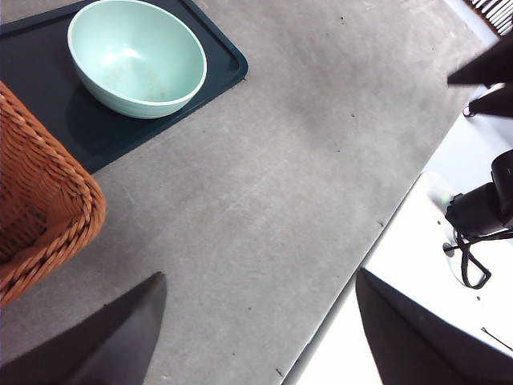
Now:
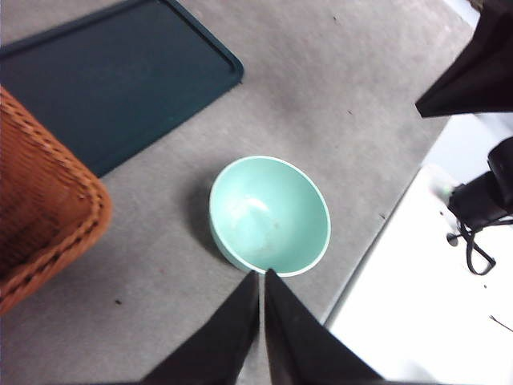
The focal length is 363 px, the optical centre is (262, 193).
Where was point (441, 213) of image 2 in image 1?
[438, 222]
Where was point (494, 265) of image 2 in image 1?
[490, 277]
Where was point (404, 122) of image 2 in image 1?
[406, 128]
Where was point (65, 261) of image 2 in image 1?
[53, 264]
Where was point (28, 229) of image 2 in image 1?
[14, 225]
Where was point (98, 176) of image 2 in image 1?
[91, 171]
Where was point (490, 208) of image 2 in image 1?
[488, 221]
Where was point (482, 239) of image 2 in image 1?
[478, 251]
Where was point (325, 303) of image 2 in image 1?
[321, 312]
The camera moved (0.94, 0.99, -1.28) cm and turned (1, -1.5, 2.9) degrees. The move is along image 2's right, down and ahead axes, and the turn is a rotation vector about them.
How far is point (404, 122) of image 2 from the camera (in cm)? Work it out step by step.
Match in image 1: (406, 128)
Lens distortion: small
Corrected for the turn = (406, 128) rotated by (-1, 1.5, -2.9) degrees = (413, 126)
Disparity in x = 413 - 404 = 9 px, too small to triangulate
Estimated depth: about 56.5 cm
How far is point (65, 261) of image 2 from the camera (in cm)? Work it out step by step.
Match in image 1: (53, 264)
Lens distortion: small
Corrected for the turn = (53, 264) rotated by (-1, 1.5, -2.9) degrees = (69, 280)
Disparity in y = 280 - 261 = 19 px
Pixels from centre = 280 - 193 = 87 px
Depth = (focal length * move down - pixels from centre * move ahead) / disparity = (363 * 0.99 - 87 * (-1.28)) / 19 = (359.37 - (-111.36)) / 19 = 470.73 / 19 = 24.8 cm
